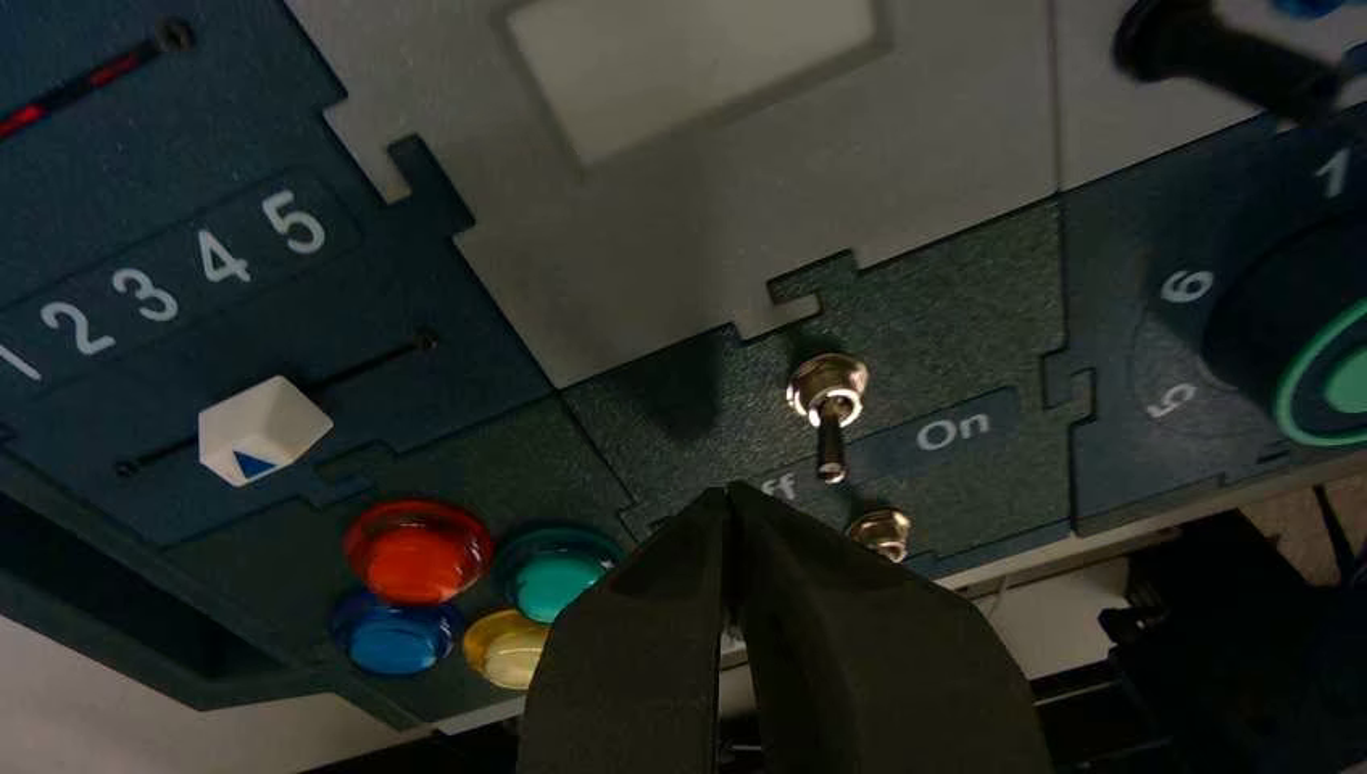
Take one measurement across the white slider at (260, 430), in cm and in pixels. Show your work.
True size ≈ 1.6 cm
Opposite edges: (242, 391), (279, 469)
Size in the image = sqrt((279 - 242)^2 + (469 - 391)^2) = 86 px
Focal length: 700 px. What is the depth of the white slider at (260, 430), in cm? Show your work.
Depth = focal length * true size / size in the image = 700 * 1.6 / 86 = 13.0 cm
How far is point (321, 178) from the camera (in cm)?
10.7
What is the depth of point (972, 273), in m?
0.131
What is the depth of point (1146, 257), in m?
0.133
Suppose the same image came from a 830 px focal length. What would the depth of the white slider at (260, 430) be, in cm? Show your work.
Depth = focal length * true size / size in the image = 830 * 1.6 / 86 = 15.4 cm
